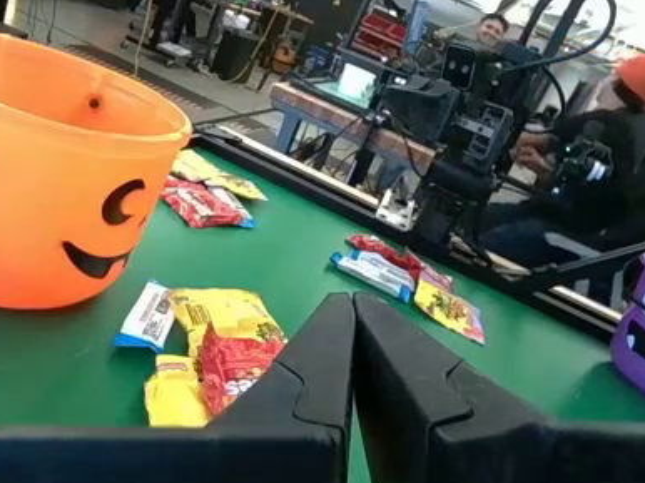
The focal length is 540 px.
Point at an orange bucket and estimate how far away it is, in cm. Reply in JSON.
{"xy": [14, 228], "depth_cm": 28.9}
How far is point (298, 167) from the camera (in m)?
0.86
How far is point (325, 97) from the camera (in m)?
1.98
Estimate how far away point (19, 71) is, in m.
0.39
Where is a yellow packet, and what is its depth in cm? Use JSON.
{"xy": [177, 410], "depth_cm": 30.0}
